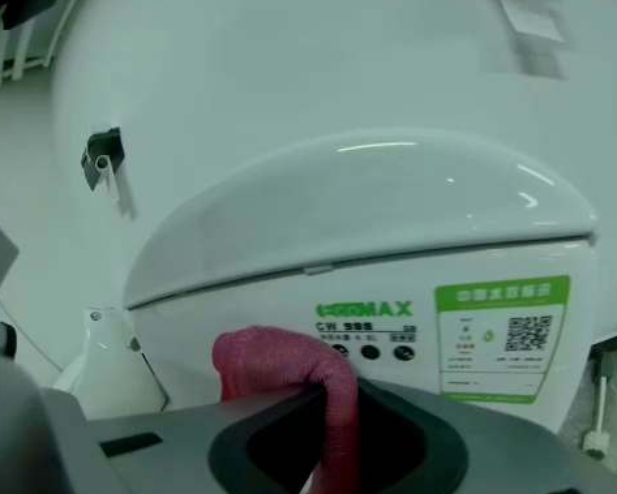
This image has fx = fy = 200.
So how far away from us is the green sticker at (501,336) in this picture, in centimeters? 4.7 cm.
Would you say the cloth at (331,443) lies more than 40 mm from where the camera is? Yes.
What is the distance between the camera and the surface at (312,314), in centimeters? 9.6 cm.
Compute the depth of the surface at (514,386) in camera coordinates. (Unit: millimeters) 41 mm.
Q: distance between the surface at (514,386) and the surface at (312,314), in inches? 4.0 in.
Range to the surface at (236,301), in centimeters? 11.1 cm.
